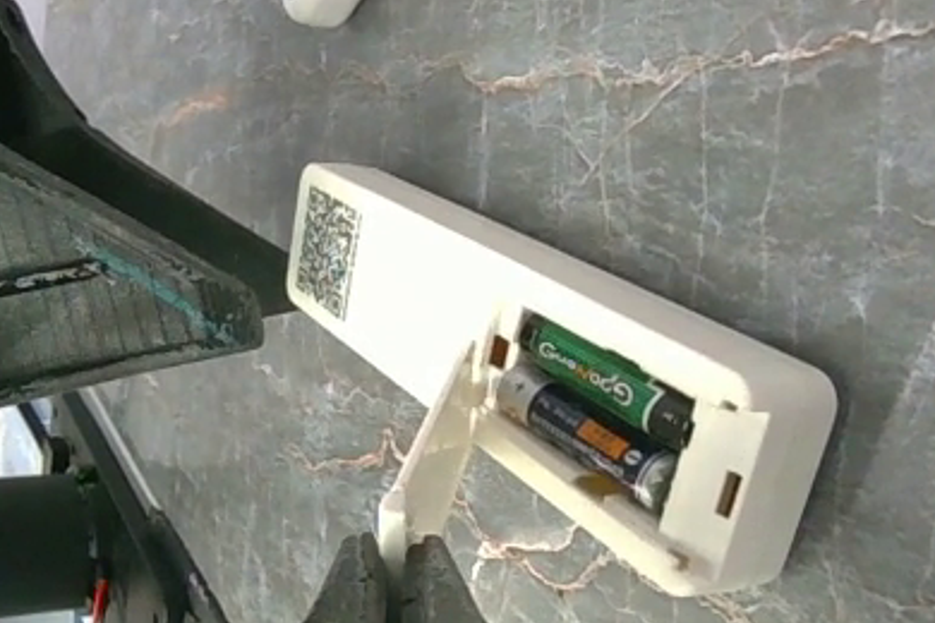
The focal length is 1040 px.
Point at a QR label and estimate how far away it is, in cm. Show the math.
Pixel: (327, 219)
Endpoints: (318, 302), (334, 197)
Apparent size = sqrt((334 - 318)^2 + (302 - 197)^2) = 106 px
Real size ≈ 2.5 cm
Depth = focal length * real size / apparent size = 1040 * 2.5 / 106 = 24.5 cm
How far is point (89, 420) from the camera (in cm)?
50.9
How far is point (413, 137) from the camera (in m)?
0.246
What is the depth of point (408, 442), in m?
0.255
